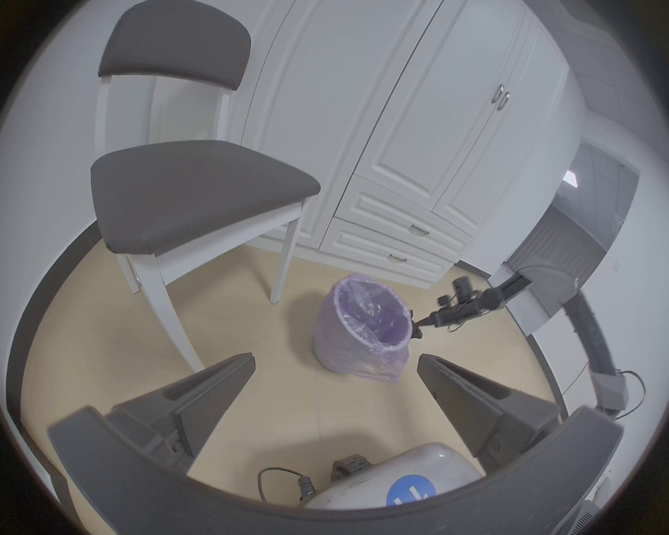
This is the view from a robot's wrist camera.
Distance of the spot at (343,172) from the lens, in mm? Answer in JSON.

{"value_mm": 597}

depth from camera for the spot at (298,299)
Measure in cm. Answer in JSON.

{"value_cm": 68.1}

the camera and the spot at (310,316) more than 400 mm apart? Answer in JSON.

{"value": true}

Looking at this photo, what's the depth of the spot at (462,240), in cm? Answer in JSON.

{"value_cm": 85.1}

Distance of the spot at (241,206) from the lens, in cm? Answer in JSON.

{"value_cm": 19.7}

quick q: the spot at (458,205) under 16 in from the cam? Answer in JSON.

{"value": false}

